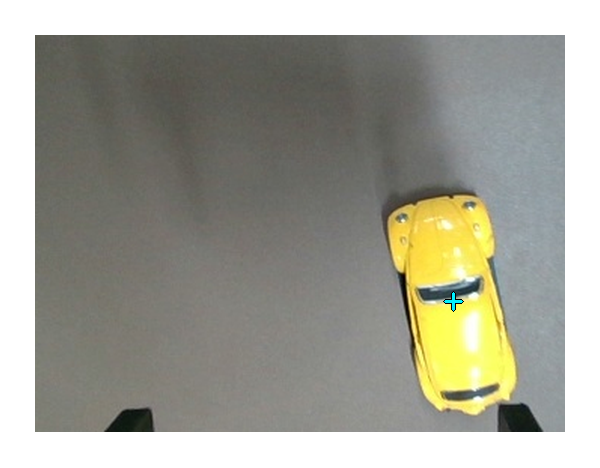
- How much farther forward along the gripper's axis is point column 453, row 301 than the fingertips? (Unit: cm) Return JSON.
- {"result_cm": 8.8}
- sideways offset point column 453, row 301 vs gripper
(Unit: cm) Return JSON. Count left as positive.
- {"left_cm": -4.9}
